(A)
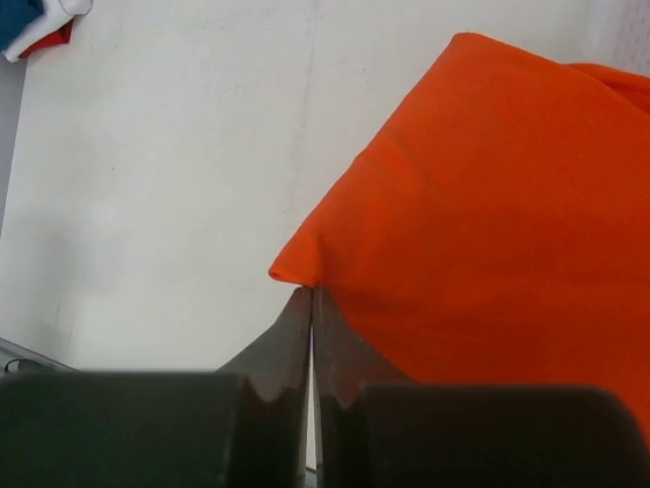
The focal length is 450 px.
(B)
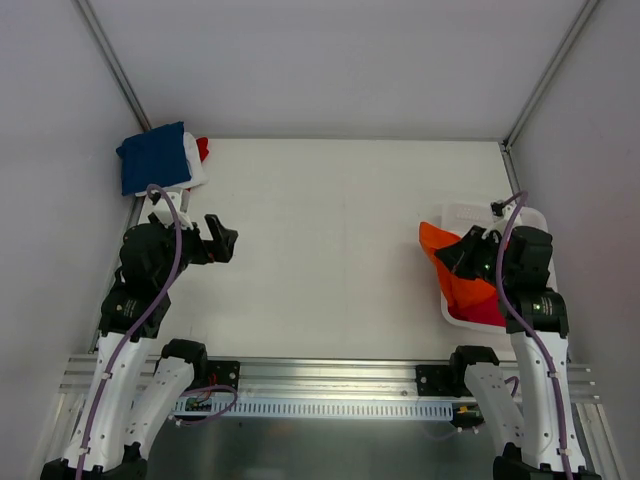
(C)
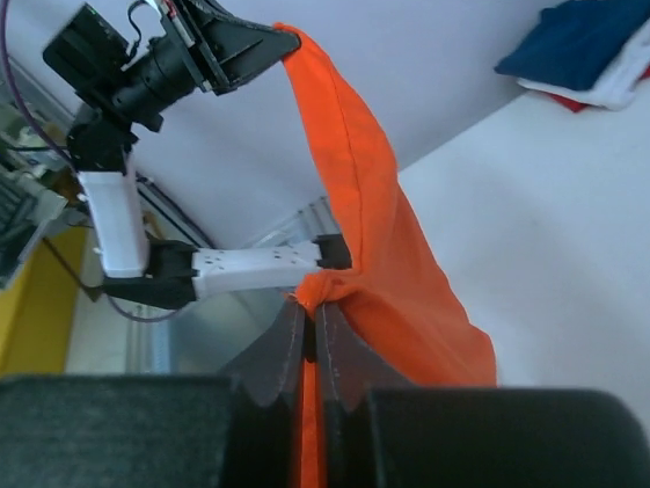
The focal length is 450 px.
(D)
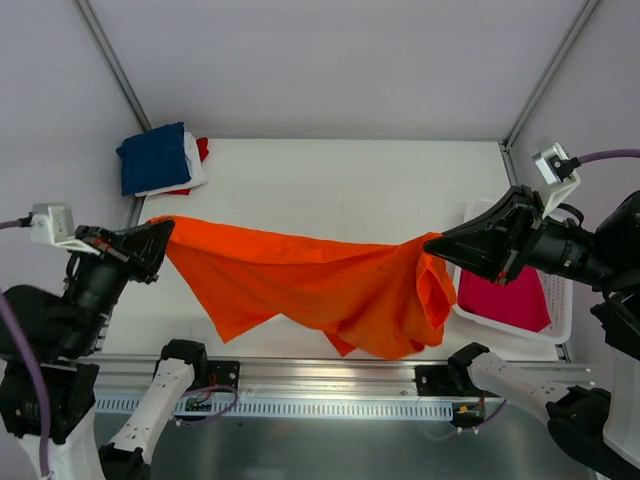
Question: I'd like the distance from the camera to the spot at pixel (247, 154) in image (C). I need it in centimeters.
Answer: 91.1 cm

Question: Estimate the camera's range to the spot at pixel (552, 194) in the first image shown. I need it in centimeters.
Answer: 19.1 cm

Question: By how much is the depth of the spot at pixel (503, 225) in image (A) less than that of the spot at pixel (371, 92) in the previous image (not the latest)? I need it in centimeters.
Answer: 72.4 cm

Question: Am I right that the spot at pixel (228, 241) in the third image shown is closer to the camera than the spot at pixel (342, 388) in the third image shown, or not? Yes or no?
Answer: No

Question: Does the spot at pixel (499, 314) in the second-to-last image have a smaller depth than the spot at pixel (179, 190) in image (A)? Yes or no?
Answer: No

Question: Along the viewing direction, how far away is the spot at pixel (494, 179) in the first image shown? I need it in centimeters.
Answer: 19.1 cm

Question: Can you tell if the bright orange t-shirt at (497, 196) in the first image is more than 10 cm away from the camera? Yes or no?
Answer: Yes

